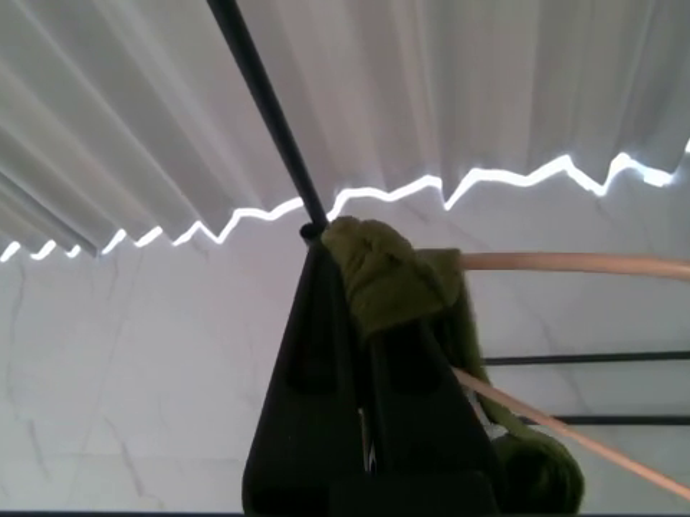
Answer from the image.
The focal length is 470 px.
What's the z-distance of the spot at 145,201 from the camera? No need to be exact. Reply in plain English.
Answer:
1.5 meters from the camera.
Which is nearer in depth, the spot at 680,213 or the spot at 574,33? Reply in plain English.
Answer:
The closer one is the spot at 574,33.
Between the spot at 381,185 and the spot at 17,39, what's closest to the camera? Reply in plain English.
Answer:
The nearer one is the spot at 17,39.
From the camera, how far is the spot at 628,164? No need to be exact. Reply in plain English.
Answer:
I'd estimate 1.4 meters.
